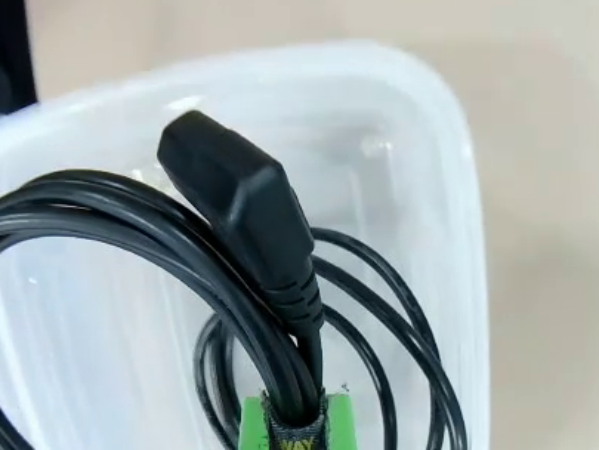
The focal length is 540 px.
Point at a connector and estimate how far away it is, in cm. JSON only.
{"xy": [240, 190], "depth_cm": 9.9}
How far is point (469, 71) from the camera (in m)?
0.239
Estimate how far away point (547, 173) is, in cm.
24.8
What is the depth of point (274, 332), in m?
0.124
